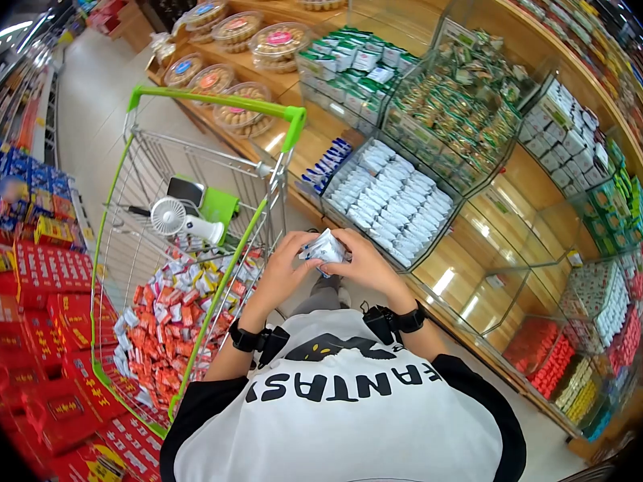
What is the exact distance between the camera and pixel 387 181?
0.615m

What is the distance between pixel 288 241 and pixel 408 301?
20.2cm

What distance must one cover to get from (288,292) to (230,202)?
1.238 ft

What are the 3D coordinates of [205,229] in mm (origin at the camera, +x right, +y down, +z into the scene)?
(-295, -27, 577)

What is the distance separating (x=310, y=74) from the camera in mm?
578

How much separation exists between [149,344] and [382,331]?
2.488 feet

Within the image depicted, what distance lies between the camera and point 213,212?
0.640 meters

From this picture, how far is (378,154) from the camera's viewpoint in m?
0.623

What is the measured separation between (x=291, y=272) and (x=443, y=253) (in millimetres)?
602

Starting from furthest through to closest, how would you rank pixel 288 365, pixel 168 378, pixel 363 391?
1. pixel 168 378
2. pixel 288 365
3. pixel 363 391

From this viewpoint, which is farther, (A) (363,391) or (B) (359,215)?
(B) (359,215)

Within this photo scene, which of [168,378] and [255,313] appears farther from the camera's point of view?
[168,378]

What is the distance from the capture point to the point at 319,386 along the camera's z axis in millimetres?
220

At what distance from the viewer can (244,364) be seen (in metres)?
0.348

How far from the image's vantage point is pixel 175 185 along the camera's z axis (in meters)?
0.671

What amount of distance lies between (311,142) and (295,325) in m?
0.631

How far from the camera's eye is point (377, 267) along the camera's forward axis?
1.144 feet

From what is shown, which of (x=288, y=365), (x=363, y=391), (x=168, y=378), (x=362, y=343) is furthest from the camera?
(x=168, y=378)

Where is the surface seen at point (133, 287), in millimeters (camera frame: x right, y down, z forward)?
(-703, 183, 718)

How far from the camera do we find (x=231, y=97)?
0.419 meters

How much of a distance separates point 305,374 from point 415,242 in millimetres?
453

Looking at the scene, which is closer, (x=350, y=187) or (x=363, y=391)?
(x=363, y=391)

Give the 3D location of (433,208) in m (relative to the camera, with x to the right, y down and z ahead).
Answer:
(0.293, -0.081, 0.596)
